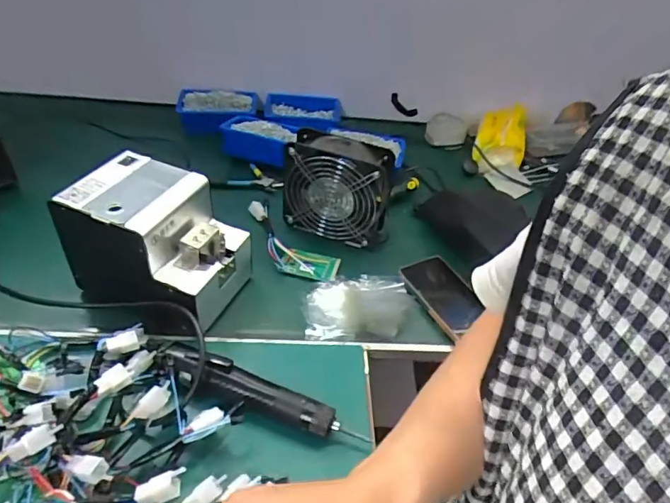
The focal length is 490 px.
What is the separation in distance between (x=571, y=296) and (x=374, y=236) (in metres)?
0.511

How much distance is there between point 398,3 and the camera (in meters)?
0.819

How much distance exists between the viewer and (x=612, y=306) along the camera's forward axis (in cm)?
20.7

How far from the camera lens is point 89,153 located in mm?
927

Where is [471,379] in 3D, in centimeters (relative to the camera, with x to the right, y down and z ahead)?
(8.6, 8.0, 30.5)

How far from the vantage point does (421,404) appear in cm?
30.7

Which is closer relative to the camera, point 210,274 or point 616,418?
point 616,418

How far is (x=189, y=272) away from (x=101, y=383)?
0.560 ft

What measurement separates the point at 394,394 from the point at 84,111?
32.13 inches

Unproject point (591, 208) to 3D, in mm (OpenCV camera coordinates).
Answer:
(121, -20, 226)

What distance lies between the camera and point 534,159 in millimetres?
962

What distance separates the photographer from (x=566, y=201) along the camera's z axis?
9.37 inches

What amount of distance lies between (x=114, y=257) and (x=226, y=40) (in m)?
0.516

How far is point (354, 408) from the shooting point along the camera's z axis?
1.970ft

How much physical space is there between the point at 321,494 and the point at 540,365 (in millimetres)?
124

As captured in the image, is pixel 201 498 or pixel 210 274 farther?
pixel 210 274

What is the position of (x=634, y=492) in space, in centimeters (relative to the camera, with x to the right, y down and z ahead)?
(11.1, 8.9, 17.8)

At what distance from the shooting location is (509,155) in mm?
910

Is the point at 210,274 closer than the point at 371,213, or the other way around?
the point at 210,274

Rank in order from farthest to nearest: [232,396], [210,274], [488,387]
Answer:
[210,274], [232,396], [488,387]

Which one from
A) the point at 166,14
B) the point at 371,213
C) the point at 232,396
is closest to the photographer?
the point at 232,396

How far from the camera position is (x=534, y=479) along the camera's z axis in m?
0.220

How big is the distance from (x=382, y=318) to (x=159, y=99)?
0.969 m
